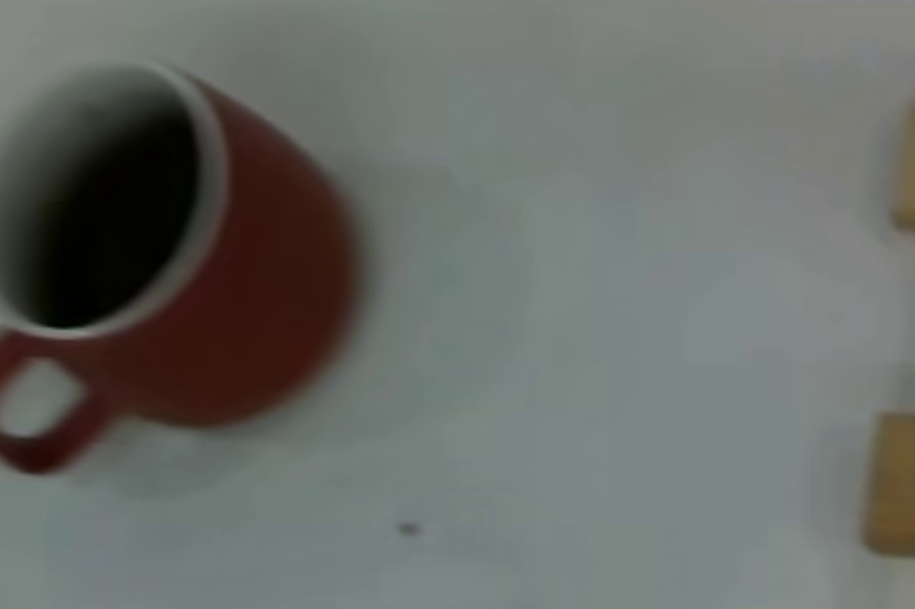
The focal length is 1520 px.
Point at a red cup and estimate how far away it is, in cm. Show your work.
Location: (240, 318)
Edges: (144, 419), (190, 80)
Size in the image = √((190 − 144)² + (419 − 80)²) = 342 px
Real size ≈ 10.2 cm
Depth = focal length × real size ÷ size in the image = 1520 × 10.2 ÷ 342 = 45.3 cm
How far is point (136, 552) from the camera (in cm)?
49.9
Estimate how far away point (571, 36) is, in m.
0.478
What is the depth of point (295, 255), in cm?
43.7
